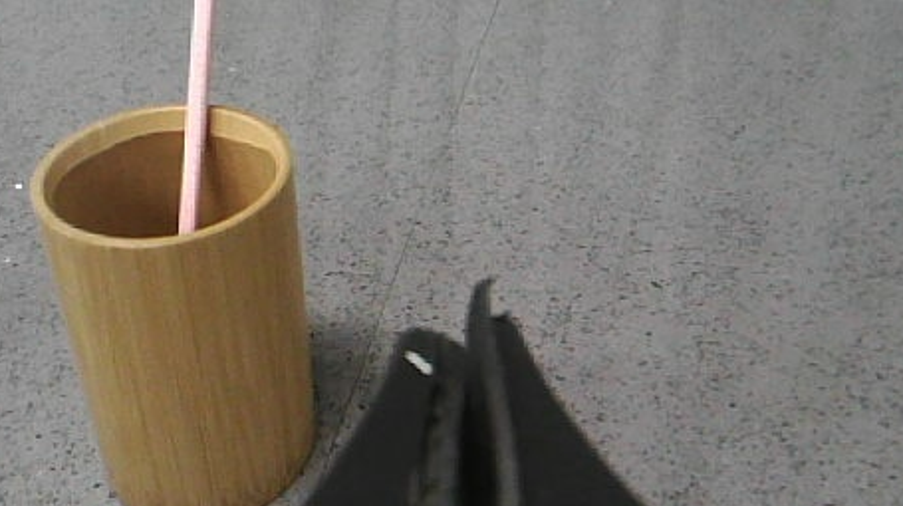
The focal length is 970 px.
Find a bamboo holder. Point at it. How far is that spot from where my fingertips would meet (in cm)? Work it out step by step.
Where the fingertips would meet: pixel (467, 402), depth ≈ 11.7 cm
Bamboo holder: pixel (185, 324), depth ≈ 30.4 cm
Ahead = object depth - fingertip depth = 30.4 - 11.7 = 18.7 cm
Right of the fingertips ≈ -8.2 cm
Down from the fingertips ≈ 2.7 cm
Distance = sqrt(ahead^2 + right^2 + down^2) = sqrt(18.7^2 + (-8.2)^2 + 2.7^2) = 20.6 cm
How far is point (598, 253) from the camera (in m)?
0.484
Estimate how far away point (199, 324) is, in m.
0.305
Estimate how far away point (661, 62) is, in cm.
65.1
